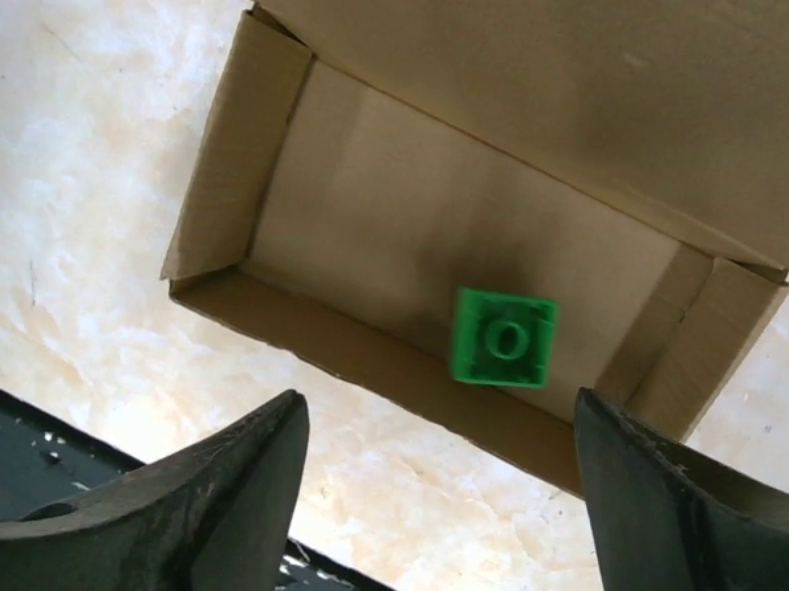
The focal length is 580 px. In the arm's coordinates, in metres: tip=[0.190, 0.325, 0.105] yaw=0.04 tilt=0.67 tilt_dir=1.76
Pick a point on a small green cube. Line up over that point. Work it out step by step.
Small green cube: at (504, 323)
Spot straight below the gripper: (462, 348)
Error right in the picture: about 0.014 m
Error up in the picture: about 0.009 m
Picture right, in the arm's axes = (cos(yaw), sin(yaw)) = (cos(0.04), sin(0.04)) = (0.999, 0.040)
Picture up, in the arm's axes = (-sin(yaw), cos(yaw)) = (-0.040, 0.999)
Move = error right * picture right + error up * picture up = 0.014 * (0.999, 0.040) + 0.009 * (-0.040, 0.999) = (0.014, 0.010) m
Target = tip + move = (0.190, 0.325) + (0.014, 0.010) = (0.204, 0.335) m
Length of the move = sqrt(0.014^2 + 0.010^2) = 0.017 m
Already lined up (within 0.02 m)? 0.017 < 0.02, so yes
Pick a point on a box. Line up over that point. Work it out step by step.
Box: at (602, 155)
Spot straight below the gripper: (462, 348)
Error right in the picture: about 0.041 m
Error up in the picture: about 0.063 m
Picture right, in the arm's axes = (cos(yaw), sin(yaw)) = (cos(0.04), sin(0.04)) = (0.999, 0.040)
Picture up, in the arm's axes = (-sin(yaw), cos(yaw)) = (-0.040, 0.999)
Move = error right * picture right + error up * picture up = 0.041 * (0.999, 0.040) + 0.063 * (-0.040, 0.999) = (0.038, 0.065) m
Target = tip + move = (0.190, 0.325) + (0.038, 0.065) = (0.228, 0.390) m
Length of the move = sqrt(0.038^2 + 0.065^2) = 0.075 m
Already lined up (within 0.02 m)? 0.075 >= 0.02, so no
